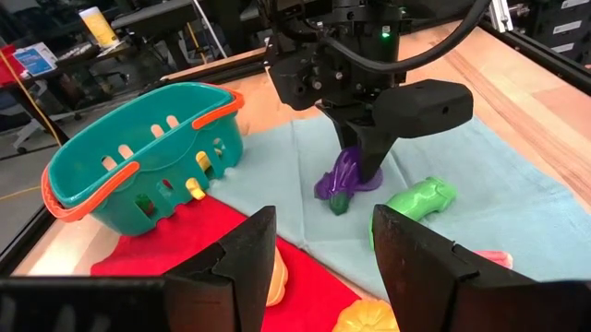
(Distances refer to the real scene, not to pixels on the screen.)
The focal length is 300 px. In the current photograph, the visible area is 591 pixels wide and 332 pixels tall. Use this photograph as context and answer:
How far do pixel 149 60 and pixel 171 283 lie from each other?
3.97 m

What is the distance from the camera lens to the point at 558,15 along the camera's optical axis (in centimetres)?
55.8

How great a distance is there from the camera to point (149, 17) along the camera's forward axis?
911 mm

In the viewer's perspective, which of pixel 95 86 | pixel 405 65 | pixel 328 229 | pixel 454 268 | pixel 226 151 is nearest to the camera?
pixel 454 268

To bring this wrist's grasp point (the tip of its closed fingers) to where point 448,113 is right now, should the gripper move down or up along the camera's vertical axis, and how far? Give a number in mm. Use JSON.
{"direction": "up", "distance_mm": 56}

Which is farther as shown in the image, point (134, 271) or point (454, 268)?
point (134, 271)

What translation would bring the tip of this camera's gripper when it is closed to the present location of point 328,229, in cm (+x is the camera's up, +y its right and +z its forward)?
(-3.8, 1.8, 17.4)

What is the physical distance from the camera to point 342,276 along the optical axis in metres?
0.25

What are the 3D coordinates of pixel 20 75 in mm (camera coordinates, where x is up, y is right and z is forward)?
(572, -1684, 1798)

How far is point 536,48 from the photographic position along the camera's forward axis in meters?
0.43

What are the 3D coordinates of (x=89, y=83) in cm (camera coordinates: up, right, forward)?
(100.4, -244.3, 345.7)

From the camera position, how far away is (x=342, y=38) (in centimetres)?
23.6

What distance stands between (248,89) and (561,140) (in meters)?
0.49

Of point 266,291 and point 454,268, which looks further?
point 266,291

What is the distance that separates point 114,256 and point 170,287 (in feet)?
1.17

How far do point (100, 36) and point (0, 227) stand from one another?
4.972ft

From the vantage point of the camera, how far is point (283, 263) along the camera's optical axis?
264 mm

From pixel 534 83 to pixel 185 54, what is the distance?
2.21m

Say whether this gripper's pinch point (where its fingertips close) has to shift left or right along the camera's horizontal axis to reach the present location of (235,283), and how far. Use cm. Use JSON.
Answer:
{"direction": "left", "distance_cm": 2.3}

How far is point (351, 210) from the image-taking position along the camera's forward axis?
0.29 metres

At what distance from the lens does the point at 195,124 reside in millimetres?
321

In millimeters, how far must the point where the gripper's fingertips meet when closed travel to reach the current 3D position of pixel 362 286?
148

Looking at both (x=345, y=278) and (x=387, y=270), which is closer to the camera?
(x=387, y=270)

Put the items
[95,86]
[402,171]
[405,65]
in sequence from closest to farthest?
[405,65] → [402,171] → [95,86]

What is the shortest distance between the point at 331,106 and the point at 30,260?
42.2 centimetres

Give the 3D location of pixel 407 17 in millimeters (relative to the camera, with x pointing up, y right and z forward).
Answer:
(119, 85, 232)

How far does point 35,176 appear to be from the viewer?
2.52m
